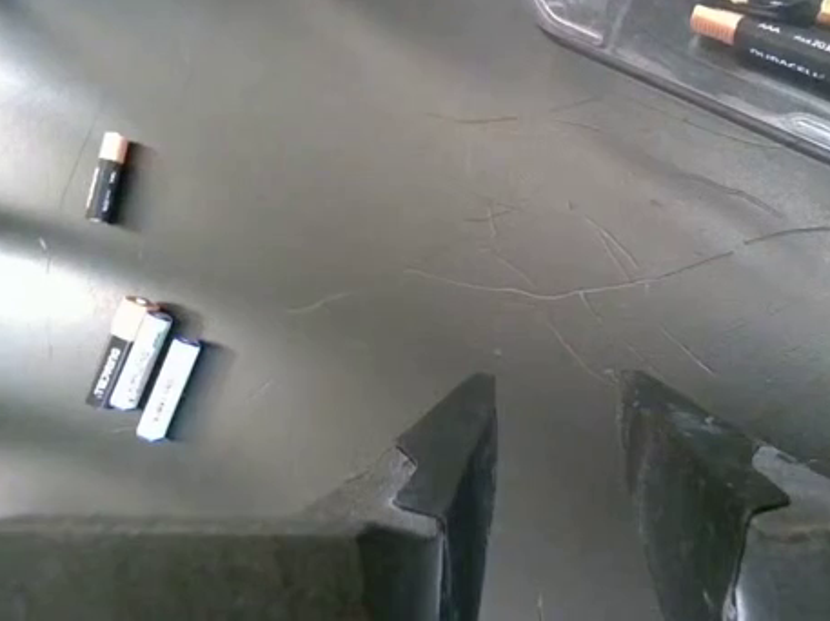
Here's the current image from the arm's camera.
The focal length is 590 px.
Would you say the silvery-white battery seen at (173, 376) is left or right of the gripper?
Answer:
left
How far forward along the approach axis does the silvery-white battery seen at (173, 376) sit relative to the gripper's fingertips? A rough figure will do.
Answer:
11 cm
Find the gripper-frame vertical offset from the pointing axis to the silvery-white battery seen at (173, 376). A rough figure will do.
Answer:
down by 6 cm
